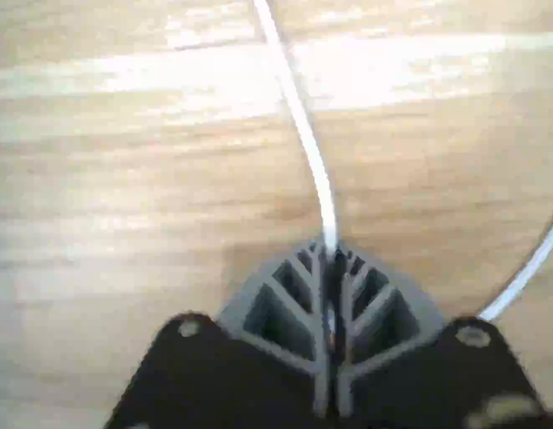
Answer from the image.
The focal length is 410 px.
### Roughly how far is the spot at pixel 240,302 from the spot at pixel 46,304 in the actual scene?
7.8 cm.

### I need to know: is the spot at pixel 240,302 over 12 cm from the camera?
No.

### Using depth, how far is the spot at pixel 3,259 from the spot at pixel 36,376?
4.0 cm.

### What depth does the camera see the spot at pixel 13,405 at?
14.0 cm.

